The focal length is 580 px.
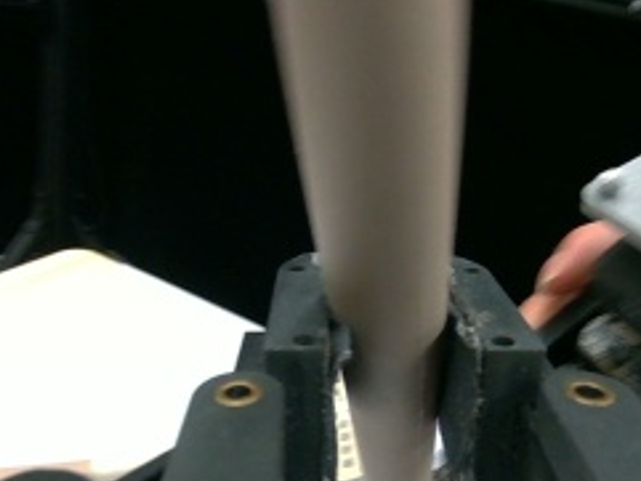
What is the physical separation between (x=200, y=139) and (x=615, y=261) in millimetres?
1200

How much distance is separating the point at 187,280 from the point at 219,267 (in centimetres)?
11.1

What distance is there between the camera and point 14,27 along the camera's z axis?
1196 millimetres

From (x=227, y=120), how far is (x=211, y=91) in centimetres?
6.9

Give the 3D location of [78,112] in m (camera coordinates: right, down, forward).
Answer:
(-0.547, -0.288, 1.319)

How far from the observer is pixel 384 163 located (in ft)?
0.23

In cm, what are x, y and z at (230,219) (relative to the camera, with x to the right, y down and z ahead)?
(-20.5, -4.8, 132.0)

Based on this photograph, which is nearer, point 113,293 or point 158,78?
point 113,293

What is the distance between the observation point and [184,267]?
55.94 inches

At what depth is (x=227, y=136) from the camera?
126.1 cm

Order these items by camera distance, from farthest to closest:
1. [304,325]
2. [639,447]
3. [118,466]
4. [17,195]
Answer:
[17,195]
[118,466]
[304,325]
[639,447]

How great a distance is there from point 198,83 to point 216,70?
0.06 meters

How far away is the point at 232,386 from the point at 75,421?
368mm

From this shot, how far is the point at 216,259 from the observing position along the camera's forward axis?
1.37 meters

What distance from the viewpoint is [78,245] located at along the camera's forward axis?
143.8cm

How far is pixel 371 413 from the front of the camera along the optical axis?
9.5 cm

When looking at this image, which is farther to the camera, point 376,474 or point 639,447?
point 376,474

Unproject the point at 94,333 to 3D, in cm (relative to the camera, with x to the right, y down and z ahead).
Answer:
(-18.9, 7.8, 48.3)

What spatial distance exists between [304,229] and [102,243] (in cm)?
57.8

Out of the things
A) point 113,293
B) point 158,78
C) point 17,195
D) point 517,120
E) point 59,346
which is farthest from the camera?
point 17,195

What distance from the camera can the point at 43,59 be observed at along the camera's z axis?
4.078 ft

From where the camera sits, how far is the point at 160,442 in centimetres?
38.7
